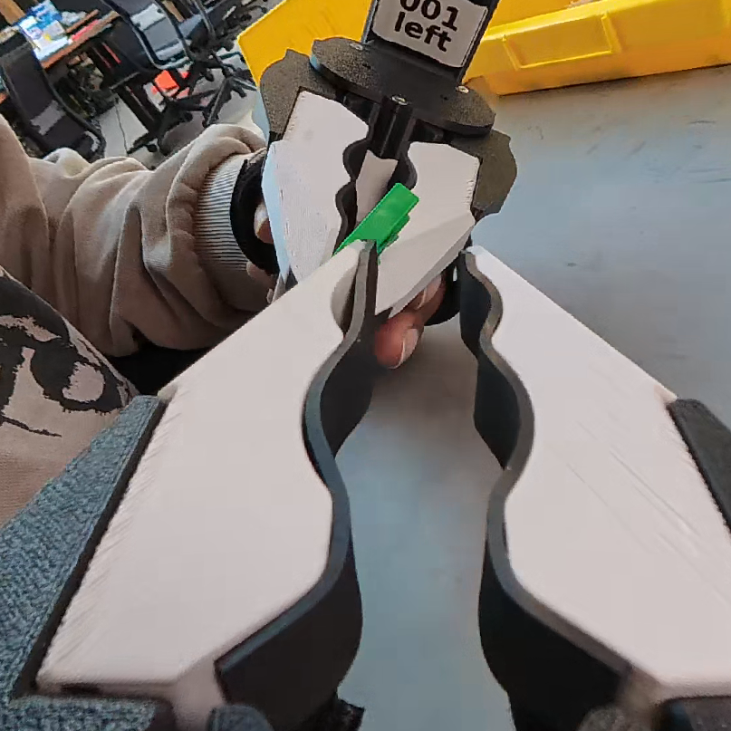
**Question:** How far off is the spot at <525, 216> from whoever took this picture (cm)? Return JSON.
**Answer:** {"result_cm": 36.2}

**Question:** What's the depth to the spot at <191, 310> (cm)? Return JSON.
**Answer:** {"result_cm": 39.2}

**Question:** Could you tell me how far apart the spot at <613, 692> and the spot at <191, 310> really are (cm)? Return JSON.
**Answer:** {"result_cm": 35.1}

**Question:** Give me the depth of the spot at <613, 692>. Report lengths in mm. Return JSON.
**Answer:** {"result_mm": 65}

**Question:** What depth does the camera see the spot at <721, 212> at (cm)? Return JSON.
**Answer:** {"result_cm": 27.9}

